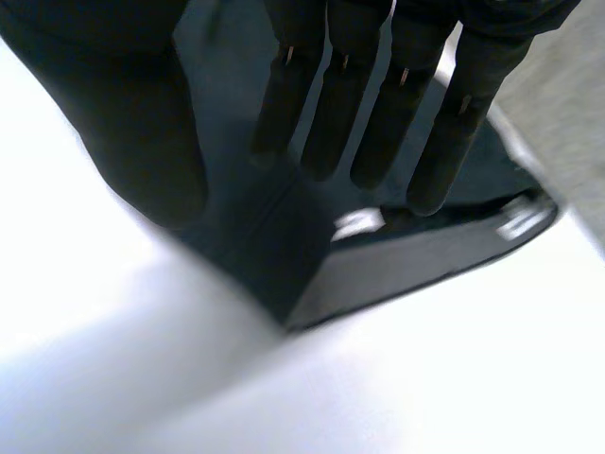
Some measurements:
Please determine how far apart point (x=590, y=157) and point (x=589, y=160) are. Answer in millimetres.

4

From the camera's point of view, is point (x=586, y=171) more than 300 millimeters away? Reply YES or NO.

YES

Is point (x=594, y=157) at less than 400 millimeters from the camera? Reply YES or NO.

NO

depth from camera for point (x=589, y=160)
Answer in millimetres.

548

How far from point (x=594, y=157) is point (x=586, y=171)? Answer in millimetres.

22

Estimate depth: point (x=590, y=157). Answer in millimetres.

547

